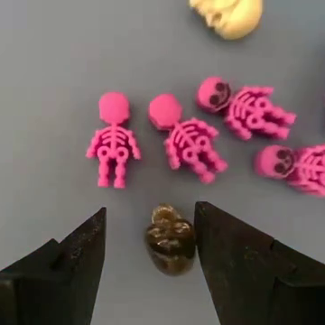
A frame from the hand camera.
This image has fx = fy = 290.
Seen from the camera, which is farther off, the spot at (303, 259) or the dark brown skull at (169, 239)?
the dark brown skull at (169, 239)

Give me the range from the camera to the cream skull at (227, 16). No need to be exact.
11 centimeters

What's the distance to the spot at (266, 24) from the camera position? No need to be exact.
12 centimeters

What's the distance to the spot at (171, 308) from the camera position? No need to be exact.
11 centimeters

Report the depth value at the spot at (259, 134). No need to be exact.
11 centimeters

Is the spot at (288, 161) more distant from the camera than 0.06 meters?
yes

